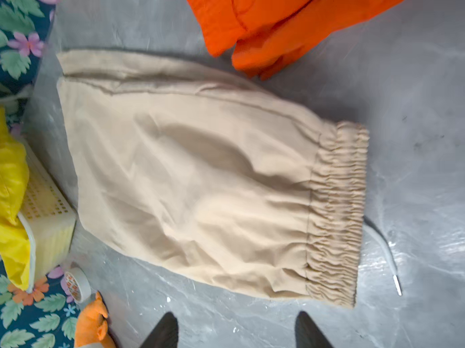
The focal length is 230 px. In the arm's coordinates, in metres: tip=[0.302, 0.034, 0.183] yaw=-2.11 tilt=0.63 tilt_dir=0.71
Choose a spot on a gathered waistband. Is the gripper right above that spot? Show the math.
Gathered waistband: pixel (335, 215)
Where the gripper would land: (312, 223)
Error right in the picture ~ 0.015 m
Error up in the picture ~ 0.009 m
Picture right, in the arm's axes = (cos(yaw), sin(yaw)) = (cos(-2.11), sin(-2.11)) = (-0.513, -0.858)
Picture up, in the arm's axes = (-sin(yaw), cos(yaw)) = (0.858, -0.513)
Move = error right * picture right + error up * picture up = 0.015 * (-0.513, -0.858) + 0.009 * (0.858, -0.513) = (0.000, -0.017) m
Goal = tip + move = (0.302, 0.034) + (0.000, -0.017) = (0.302, 0.017) m
Distance to move = sqrt(0.000**2 + (-0.017)**2) = 0.017 m
Lined up (within 0.02 m)? 0.017 < 0.02, so yes
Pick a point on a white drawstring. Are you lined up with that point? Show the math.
White drawstring: pixel (385, 250)
Where the gripper would land: (312, 223)
Error right in the picture ~ 0.055 m
Error up in the picture ~ -0.031 m
Picture right, in the arm's axes = (cos(yaw), sin(yaw)) = (cos(-2.11), sin(-2.11)) = (-0.513, -0.858)
Picture up, in the arm's axes = (-sin(yaw), cos(yaw)) = (0.858, -0.513)
Move = error right * picture right + error up * picture up = 0.055 * (-0.513, -0.858) + (-0.031) * (0.858, -0.513) = (-0.055, -0.031) m
Goal = tip + move = (0.302, 0.034) + (-0.055, -0.031) = (0.247, 0.003) m
Distance to move = sqrt((-0.055)**2 + (-0.031)**2) = 0.063 m
Lined up (within 0.02 m)? 0.063 >= 0.02, so no
